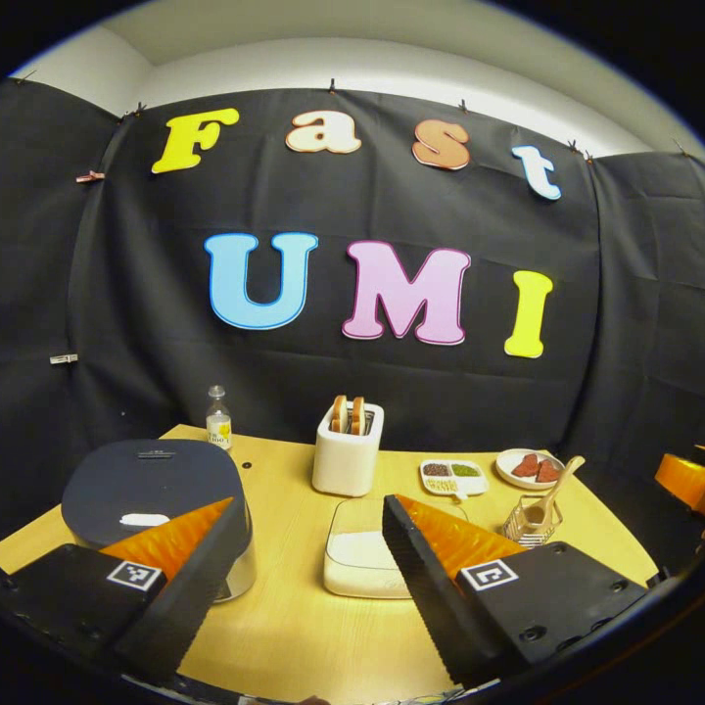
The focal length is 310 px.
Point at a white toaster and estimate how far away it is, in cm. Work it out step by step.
Position in the image: (347, 452)
Edge pixels: (315, 440), (377, 452)
Size in the image = sqrt((377 - 315)^2 + (452 - 440)^2) = 63 px
Real size: about 12.1 cm
Depth = focal length * real size / size in the image = 310 * 12.1 / 63 = 59.5 cm
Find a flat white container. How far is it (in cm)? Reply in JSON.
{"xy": [364, 552], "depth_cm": 38.6}
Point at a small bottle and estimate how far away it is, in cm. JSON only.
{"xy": [218, 418], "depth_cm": 72.6}
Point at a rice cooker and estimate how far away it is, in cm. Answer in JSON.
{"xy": [157, 504], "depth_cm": 27.6}
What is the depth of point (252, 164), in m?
0.790
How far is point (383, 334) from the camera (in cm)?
83.5
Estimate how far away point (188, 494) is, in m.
0.307
